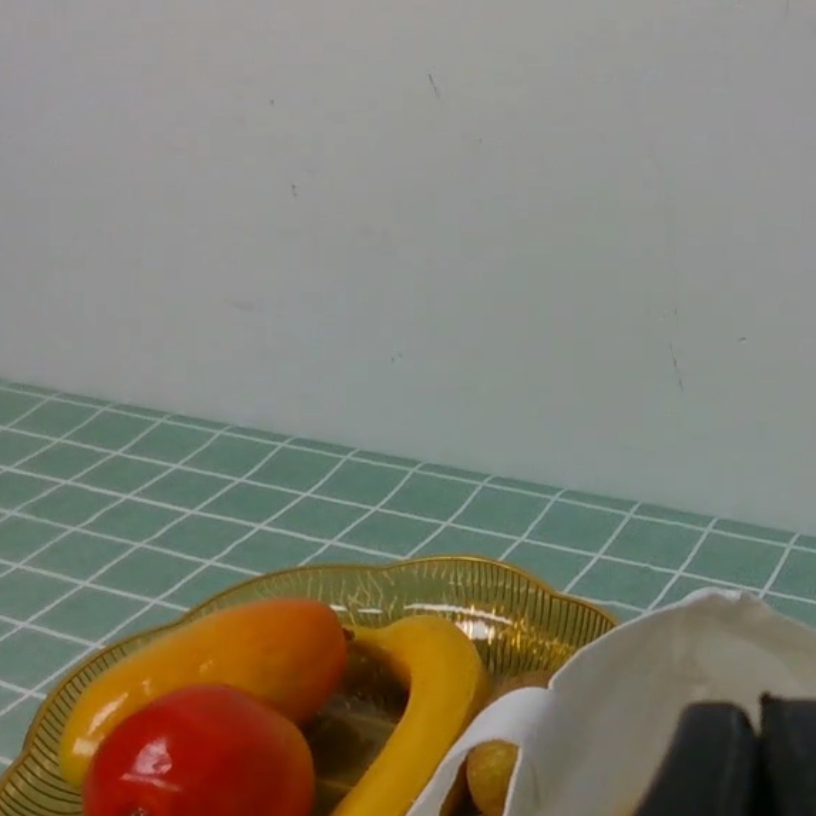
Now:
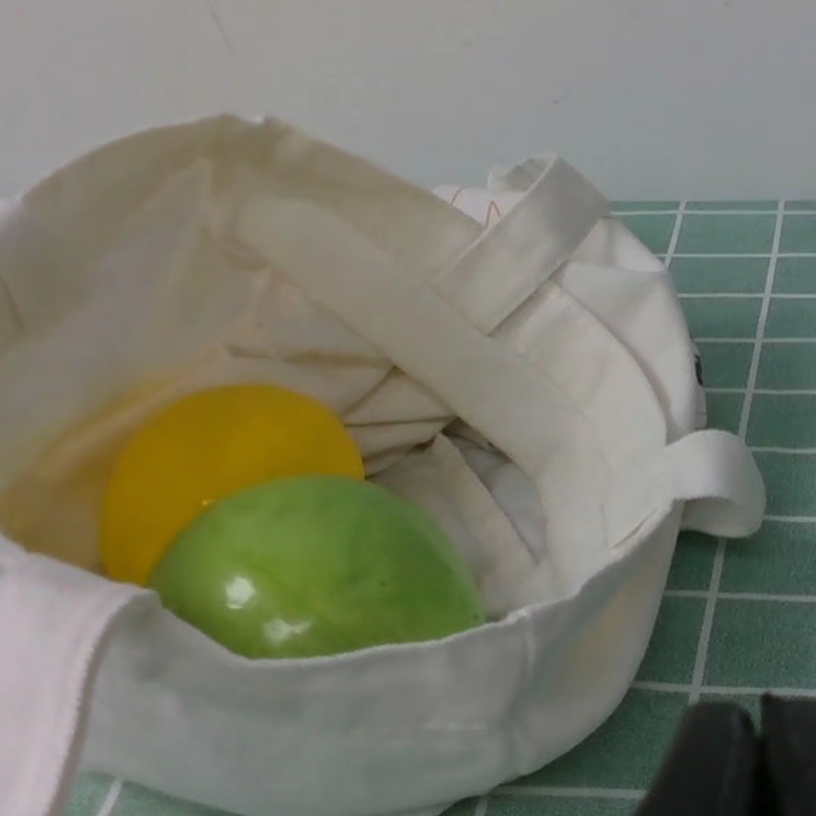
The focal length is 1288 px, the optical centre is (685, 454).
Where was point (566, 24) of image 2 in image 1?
out of view
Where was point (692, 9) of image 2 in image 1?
out of view
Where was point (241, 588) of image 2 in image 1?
out of view
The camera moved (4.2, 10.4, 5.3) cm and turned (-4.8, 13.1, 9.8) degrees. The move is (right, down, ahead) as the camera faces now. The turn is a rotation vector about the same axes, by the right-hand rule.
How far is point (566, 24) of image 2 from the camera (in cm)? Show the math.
In image 1: out of view, so can't triangulate
Depth by eye ~ 53.0 cm
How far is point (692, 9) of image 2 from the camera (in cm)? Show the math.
In image 1: out of view, so can't triangulate
Depth by eye ~ 52.3 cm
